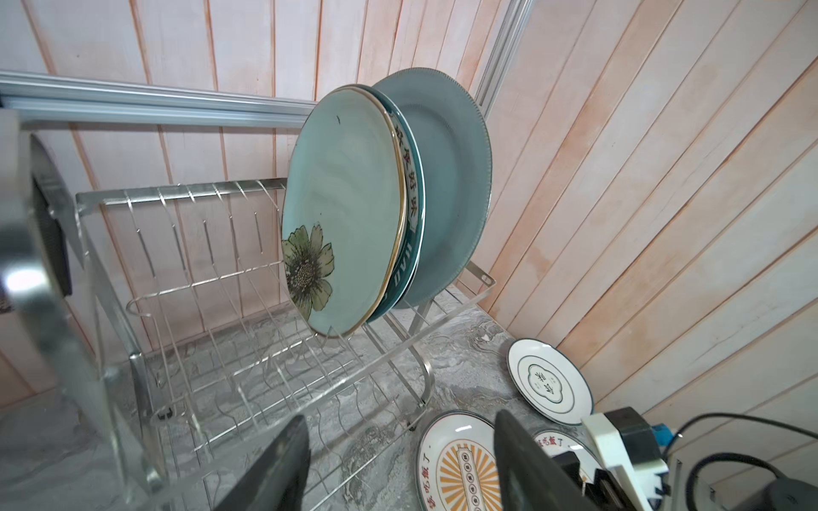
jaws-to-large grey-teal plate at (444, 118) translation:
4.4 cm to the right, 8.1 cm up, 22.8 cm forward
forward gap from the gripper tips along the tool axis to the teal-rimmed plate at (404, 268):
13.1 cm
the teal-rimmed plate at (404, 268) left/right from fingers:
0.5 cm to the right
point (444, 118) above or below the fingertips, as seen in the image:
above
